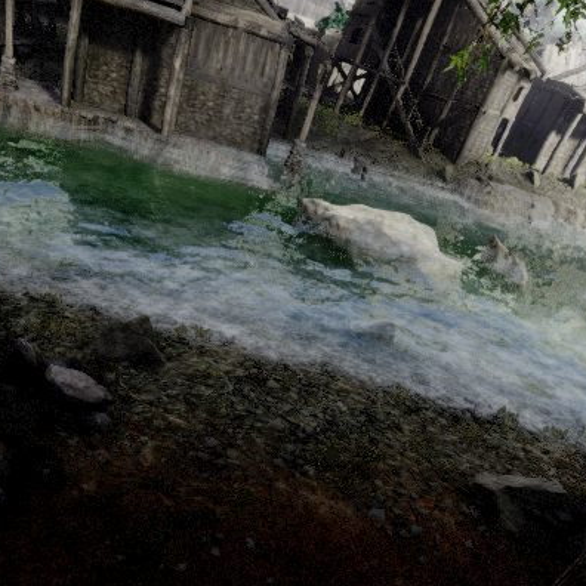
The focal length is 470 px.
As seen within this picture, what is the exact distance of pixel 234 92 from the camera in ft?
83.7

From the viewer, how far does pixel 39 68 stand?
98.5 ft

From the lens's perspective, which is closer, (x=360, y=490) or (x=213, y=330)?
(x=360, y=490)

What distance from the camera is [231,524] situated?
4.42 meters

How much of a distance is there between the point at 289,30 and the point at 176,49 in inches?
364

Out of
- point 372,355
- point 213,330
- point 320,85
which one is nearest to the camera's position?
point 213,330

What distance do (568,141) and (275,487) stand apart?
42.4 m

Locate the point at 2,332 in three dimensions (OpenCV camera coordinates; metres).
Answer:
(-4.76, 0.64, 7.27)

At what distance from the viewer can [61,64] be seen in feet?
103

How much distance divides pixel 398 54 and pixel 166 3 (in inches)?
797

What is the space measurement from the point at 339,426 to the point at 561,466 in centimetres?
422

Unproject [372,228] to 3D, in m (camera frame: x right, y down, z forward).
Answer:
(2.91, -2.32, 18.90)

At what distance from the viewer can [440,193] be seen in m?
31.4

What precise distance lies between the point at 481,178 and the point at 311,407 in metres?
30.2

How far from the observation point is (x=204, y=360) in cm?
850

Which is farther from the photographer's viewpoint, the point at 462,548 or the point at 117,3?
the point at 117,3

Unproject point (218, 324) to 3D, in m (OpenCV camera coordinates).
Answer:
(-1.71, 0.76, 10.56)

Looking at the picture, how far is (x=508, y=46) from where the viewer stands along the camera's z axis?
32974 mm

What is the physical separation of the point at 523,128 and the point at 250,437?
145 ft

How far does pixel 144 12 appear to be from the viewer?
21482mm

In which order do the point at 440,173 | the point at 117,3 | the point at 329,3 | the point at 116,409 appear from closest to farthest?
the point at 116,409 < the point at 117,3 < the point at 440,173 < the point at 329,3

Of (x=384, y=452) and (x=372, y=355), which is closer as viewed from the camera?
(x=384, y=452)

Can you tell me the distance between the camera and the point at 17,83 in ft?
73.2
